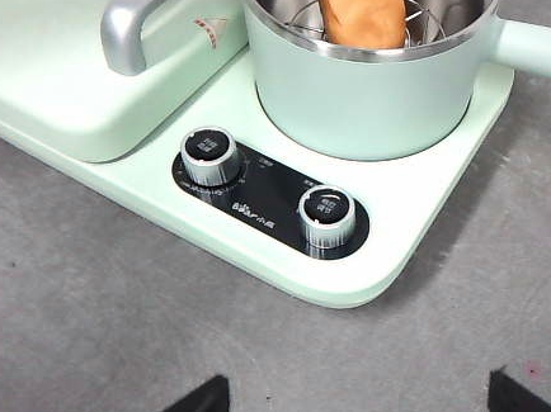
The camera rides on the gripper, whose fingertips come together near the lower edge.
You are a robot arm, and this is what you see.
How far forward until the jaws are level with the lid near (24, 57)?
0.278 metres
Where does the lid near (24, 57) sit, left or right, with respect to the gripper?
left
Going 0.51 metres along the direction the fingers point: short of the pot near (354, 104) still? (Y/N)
N
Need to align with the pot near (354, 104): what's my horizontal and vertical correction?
0.002 metres to the left, 0.034 metres up
